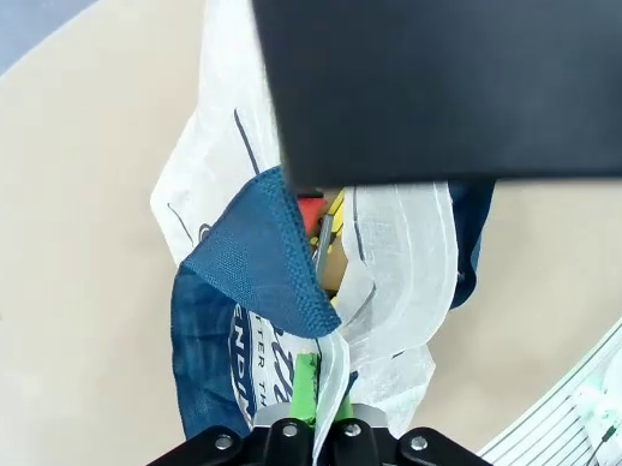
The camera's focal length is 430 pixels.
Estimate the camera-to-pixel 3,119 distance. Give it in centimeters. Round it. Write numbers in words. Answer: Thirty-three centimetres.
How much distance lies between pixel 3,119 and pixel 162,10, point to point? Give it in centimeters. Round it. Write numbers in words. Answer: Eighteen centimetres.
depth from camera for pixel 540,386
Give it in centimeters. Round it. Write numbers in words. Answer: Forty-three centimetres.
